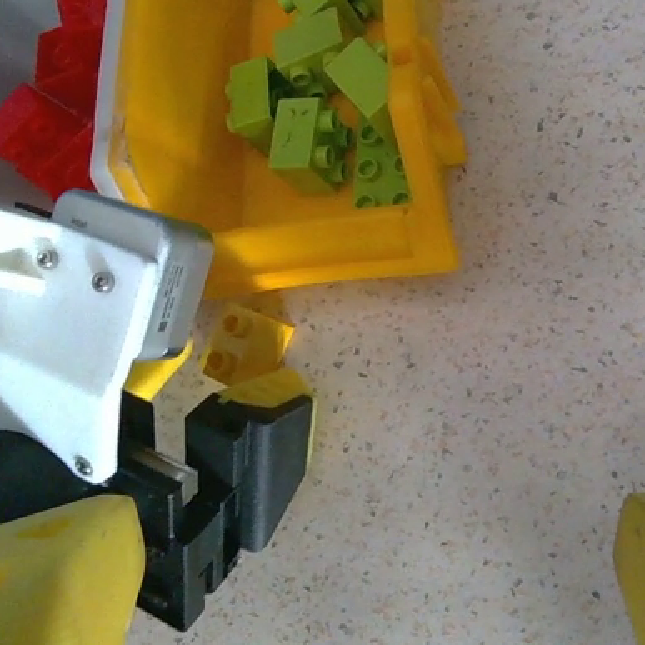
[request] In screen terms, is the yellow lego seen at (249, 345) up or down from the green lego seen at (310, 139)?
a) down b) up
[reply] a)
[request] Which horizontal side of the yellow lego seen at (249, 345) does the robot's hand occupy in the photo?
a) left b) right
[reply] b)
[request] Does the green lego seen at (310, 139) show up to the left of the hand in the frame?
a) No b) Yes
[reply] b)
